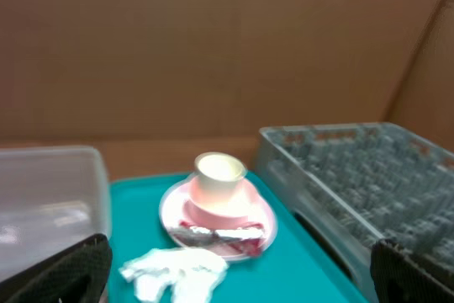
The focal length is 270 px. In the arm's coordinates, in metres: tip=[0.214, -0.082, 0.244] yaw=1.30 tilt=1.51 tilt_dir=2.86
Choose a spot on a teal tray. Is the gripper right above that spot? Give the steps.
Teal tray: pixel (294, 274)
Where the gripper would land: below the picture
Gap right in the picture: about 0.134 m
Gap up in the picture: about 0.189 m
Picture right, in the arm's axes = (cos(yaw), sin(yaw)) = (cos(1.30), sin(1.30)) = (0.267, 0.964)
Picture up, in the arm's axes = (-sin(yaw), cos(yaw)) = (-0.964, 0.267)
Move = gap right * picture right + gap up * picture up = 0.134 * (0.267, 0.964) + 0.189 * (-0.964, 0.267) = (-0.146, 0.180) m
New position = tip + move = (0.214, -0.082) + (-0.146, 0.180) = (0.068, 0.098) m
Length of the move = sqrt((-0.146)^2 + 0.180^2) = 0.232 m
Lined up (within 0.02 m)? 0.232 >= 0.02, so no
